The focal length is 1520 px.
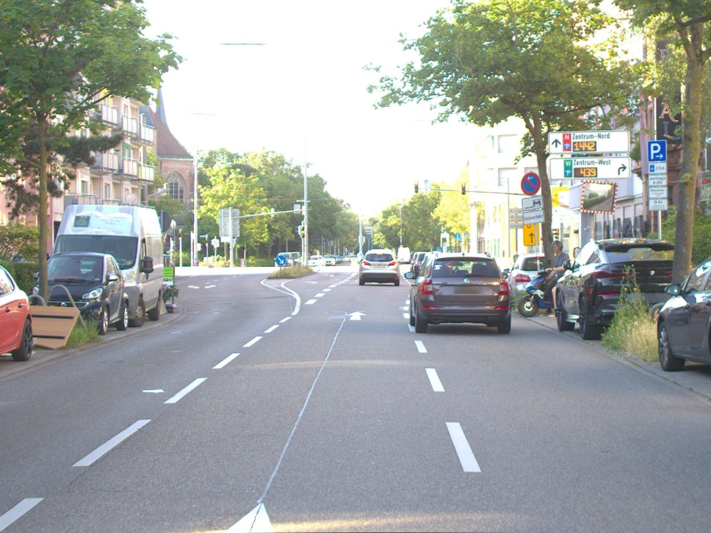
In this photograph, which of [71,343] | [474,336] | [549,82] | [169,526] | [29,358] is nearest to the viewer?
[169,526]

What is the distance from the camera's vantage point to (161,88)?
25058 mm

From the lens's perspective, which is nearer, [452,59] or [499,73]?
[499,73]

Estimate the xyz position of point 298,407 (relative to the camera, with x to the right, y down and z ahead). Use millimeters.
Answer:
(-550, 1357, 14716)

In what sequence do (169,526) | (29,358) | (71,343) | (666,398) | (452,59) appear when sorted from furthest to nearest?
(452,59)
(71,343)
(29,358)
(666,398)
(169,526)

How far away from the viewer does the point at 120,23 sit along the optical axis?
86.7ft

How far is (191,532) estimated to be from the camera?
8284 millimetres

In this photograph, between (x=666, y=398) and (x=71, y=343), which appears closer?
(x=666, y=398)

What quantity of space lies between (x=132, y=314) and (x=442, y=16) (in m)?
12.1

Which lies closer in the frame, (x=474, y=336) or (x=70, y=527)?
(x=70, y=527)

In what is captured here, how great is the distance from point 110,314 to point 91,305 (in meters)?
0.39

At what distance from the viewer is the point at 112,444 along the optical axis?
1229cm

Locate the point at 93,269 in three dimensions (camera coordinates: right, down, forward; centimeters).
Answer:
(-526, 7, 3054)

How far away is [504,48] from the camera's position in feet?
111

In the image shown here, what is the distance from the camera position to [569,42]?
33.4 meters

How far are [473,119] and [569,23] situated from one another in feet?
23.5

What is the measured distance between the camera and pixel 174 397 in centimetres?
1635

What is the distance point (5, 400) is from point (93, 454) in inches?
208

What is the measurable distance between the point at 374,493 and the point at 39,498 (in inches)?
82.9

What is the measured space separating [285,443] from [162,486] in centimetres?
217

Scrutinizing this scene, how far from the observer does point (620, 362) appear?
2084 cm

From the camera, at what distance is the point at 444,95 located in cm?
3835

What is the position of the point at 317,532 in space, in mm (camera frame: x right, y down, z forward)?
(-204, 1421, 8185)
